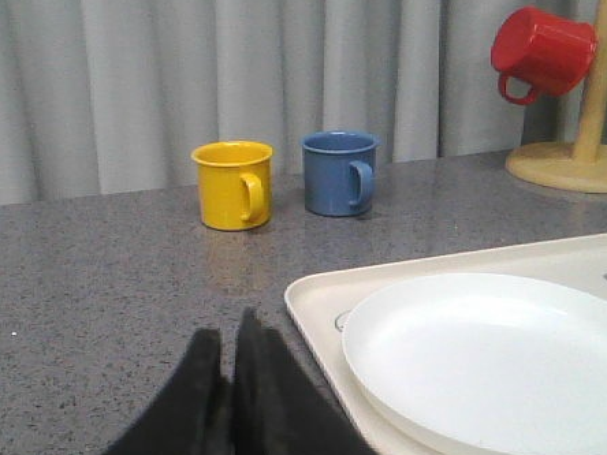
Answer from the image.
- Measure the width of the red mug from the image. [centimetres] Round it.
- 10 centimeters
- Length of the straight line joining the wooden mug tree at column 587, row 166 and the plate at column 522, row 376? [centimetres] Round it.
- 42 centimeters
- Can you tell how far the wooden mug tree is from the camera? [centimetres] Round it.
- 73 centimeters
